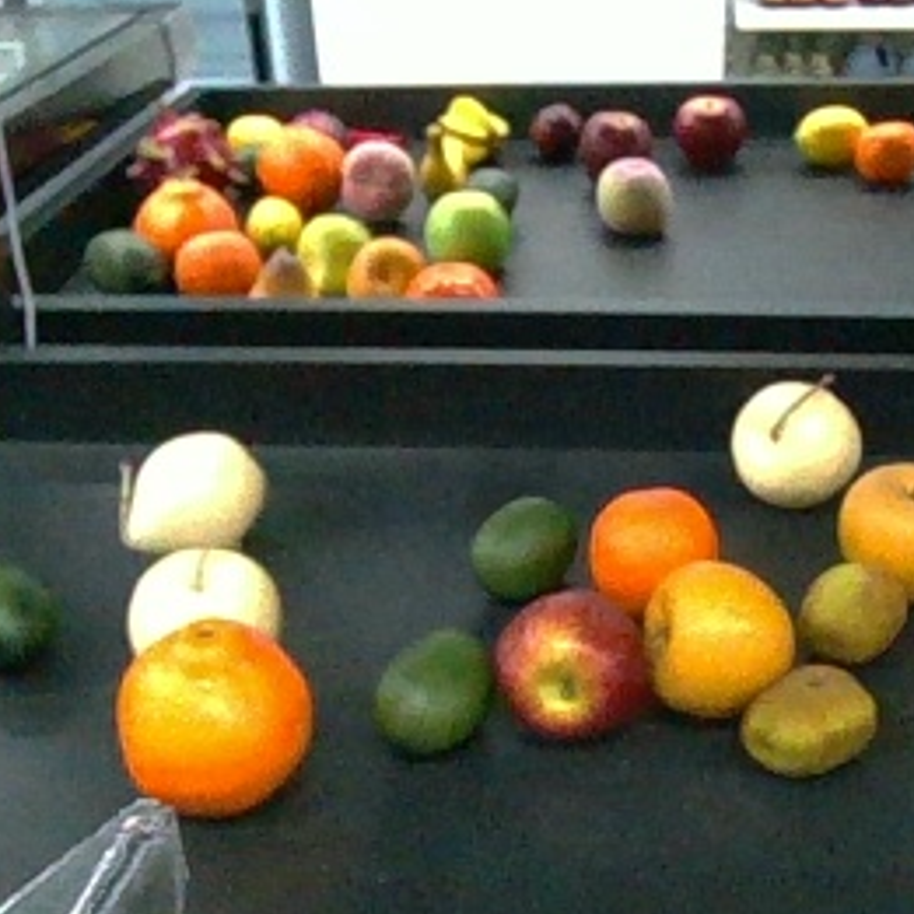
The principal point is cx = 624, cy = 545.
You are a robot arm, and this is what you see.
camera frame is x right, y down, z forward. where is the lemon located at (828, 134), in centimeters? Answer: 24.3, -49.0, 165.8
